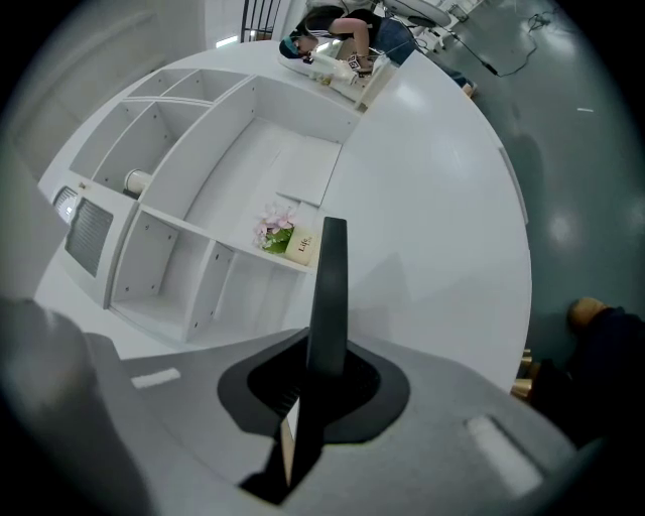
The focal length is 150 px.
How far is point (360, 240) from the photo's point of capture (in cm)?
21.0

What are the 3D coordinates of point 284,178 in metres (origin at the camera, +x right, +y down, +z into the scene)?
(-0.157, -0.334, 0.614)

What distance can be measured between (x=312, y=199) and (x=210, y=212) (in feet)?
1.387

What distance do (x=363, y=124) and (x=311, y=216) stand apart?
41.5cm

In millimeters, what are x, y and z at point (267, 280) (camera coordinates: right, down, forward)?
(-198, 95, 544)

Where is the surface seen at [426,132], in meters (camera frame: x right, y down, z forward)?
(0.130, -0.151, 0.133)

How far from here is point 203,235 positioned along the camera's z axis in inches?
11.59

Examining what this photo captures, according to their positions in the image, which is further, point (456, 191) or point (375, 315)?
point (375, 315)

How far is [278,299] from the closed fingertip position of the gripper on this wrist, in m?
0.477

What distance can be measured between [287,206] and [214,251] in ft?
1.224

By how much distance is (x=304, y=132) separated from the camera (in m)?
0.664

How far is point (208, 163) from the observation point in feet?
1.538

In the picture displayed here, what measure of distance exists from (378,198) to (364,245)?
74 mm

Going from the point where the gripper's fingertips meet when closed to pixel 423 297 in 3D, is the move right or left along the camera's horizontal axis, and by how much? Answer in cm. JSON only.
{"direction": "right", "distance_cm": 8.0}

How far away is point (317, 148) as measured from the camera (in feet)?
2.194

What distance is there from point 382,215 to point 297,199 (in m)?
0.501

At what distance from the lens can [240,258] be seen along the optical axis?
0.522m

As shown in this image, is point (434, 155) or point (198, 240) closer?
point (434, 155)

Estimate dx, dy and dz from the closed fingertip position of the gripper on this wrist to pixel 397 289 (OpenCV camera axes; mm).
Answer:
(72, -24, 13)

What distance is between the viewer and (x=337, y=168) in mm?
585

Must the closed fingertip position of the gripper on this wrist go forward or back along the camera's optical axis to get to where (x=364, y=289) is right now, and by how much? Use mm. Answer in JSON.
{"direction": "forward", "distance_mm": 56}

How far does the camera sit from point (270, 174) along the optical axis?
60.5cm

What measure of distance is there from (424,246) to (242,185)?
67.9cm

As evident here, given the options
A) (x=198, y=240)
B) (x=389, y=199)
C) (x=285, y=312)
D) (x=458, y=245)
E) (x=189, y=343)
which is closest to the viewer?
(x=458, y=245)

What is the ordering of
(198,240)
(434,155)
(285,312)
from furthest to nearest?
(198,240) > (285,312) > (434,155)

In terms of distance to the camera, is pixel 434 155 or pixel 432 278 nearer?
pixel 432 278

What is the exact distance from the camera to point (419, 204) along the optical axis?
12.4cm
